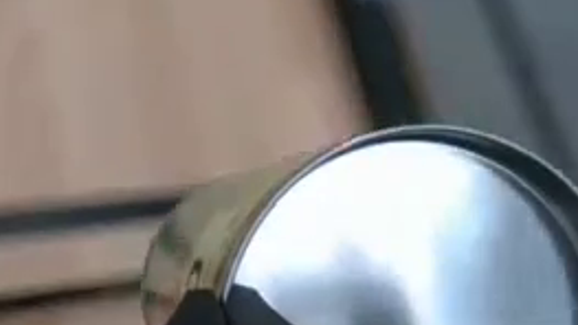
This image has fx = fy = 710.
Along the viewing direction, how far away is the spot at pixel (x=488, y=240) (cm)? 12.6 centimetres.
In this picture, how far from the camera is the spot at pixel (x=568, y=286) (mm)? 132 millimetres.
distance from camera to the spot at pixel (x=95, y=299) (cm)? 39.7 centimetres.
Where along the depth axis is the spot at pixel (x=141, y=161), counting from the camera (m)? 0.396 metres.
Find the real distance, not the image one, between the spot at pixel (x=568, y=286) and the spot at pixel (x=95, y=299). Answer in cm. 31.4 centimetres.
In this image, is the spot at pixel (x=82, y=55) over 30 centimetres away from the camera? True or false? True.
